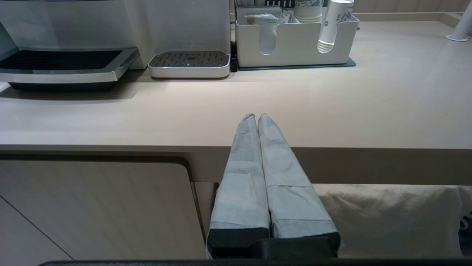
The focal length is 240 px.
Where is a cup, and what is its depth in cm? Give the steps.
Pixel: (307, 12)
Edge pixels: (294, 10), (321, 10)
Span in the image = 321 - 294 = 27 px
Actual span ≈ 6.5 cm
Distance from the camera = focal length * actual span / span in the image = 240 * 6.5 / 27 = 57.8 cm
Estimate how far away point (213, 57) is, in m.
0.58
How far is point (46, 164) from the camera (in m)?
0.42
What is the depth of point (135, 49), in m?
0.55
